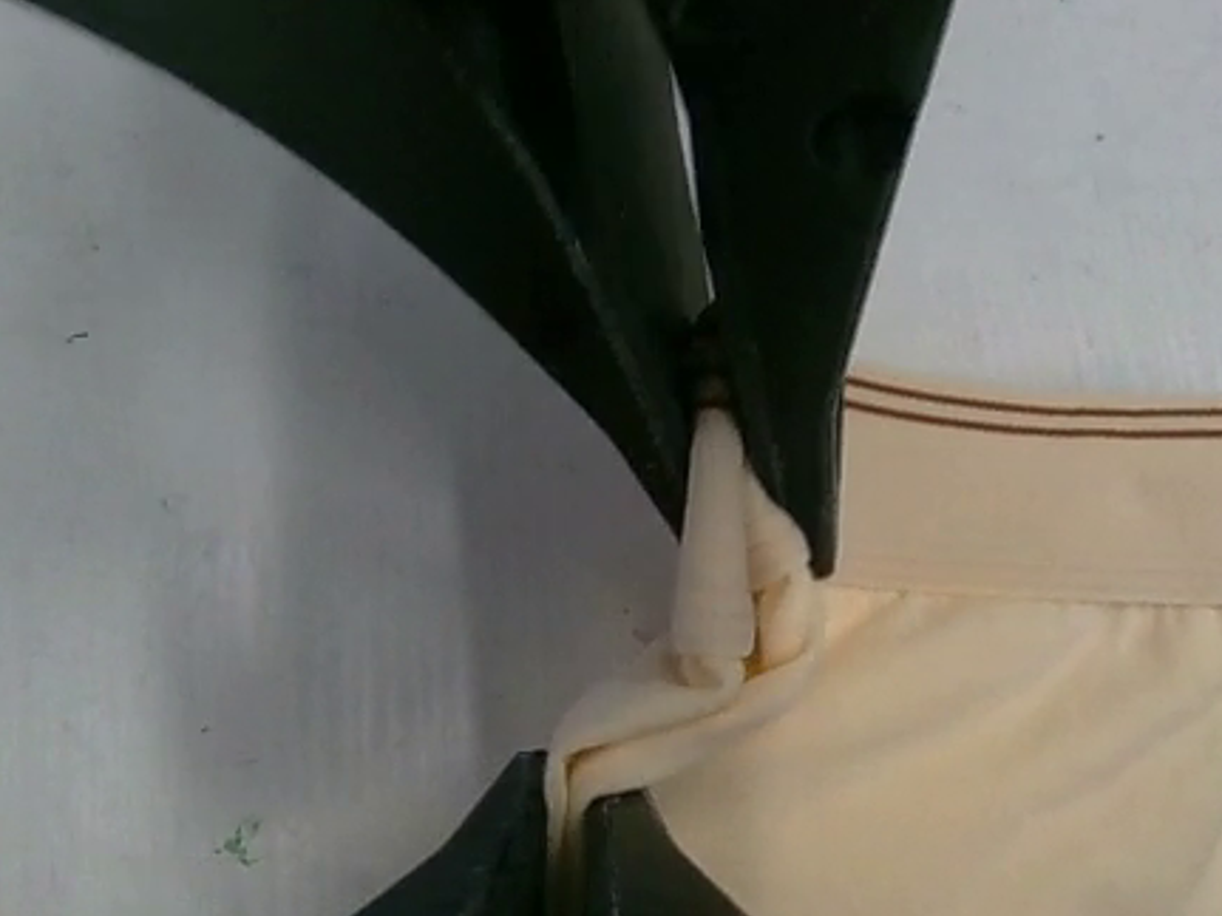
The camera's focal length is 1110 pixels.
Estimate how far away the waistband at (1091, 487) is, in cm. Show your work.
Real span ≈ 3.4 cm
Opposite edges: (1084, 599), (1097, 395)
Span in the image = √((1097 − 1084)² + (599 − 395)²) = 204 px
Distance = focal length × real span ÷ span in the image = 1110 × 3.4 ÷ 204 = 18.5 cm
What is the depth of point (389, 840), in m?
0.168
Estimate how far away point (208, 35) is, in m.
0.069
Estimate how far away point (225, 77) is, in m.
0.074
